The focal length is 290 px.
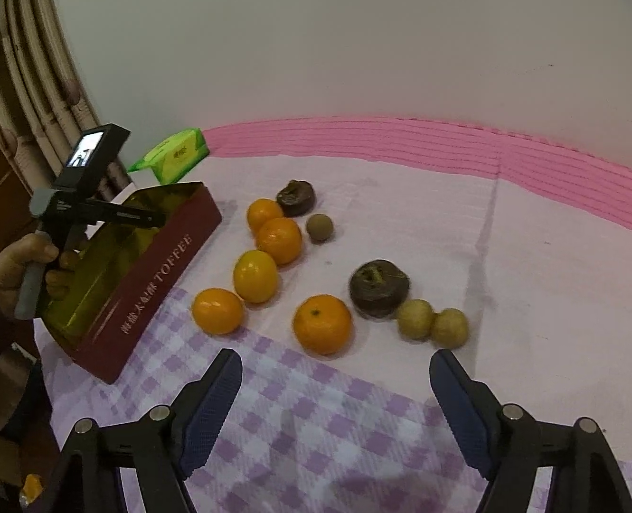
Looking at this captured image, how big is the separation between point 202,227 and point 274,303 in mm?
144

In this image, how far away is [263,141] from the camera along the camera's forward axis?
1.602 feet

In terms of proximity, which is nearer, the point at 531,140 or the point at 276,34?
the point at 531,140

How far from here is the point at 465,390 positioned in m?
0.07

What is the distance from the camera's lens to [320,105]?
47.9 centimetres

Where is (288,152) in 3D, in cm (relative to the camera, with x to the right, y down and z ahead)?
(-4.3, -15.9, 42.7)

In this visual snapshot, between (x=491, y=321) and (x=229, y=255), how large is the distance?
0.24 metres

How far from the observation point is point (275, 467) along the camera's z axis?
0.472 ft

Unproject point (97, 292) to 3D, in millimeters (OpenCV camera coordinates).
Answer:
(-301, 43, 316)

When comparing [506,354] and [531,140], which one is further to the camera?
[531,140]

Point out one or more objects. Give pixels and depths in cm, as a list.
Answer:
- checked cloth-covered table (551,256): 19.4 cm

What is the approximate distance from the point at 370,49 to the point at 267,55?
19.6 cm

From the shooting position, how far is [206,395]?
0.252ft

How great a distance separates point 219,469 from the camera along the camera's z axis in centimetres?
14.6

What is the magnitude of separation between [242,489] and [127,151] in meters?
1.25

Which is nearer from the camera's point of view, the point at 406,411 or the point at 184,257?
the point at 406,411

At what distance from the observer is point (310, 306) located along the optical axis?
189 mm

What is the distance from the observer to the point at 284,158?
415mm
